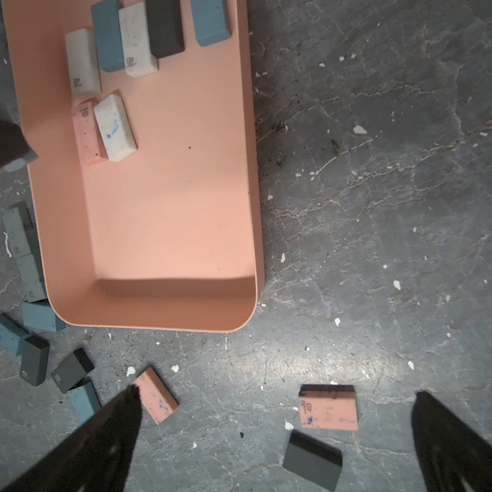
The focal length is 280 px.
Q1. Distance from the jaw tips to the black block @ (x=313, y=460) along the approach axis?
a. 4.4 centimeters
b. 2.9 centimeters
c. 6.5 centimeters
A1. c

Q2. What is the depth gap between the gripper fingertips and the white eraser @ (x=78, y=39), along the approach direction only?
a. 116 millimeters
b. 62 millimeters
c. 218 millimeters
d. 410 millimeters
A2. c

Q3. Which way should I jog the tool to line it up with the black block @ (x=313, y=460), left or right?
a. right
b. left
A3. a

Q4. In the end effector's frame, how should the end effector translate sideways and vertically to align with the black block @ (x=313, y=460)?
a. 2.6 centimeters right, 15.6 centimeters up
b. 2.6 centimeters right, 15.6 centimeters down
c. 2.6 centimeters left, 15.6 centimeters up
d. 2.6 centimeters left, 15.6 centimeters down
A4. b

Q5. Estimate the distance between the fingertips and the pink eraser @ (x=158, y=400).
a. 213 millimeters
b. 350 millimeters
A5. a

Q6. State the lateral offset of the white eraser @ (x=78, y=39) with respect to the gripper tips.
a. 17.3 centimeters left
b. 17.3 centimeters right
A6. a

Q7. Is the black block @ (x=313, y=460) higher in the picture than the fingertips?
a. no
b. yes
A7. a

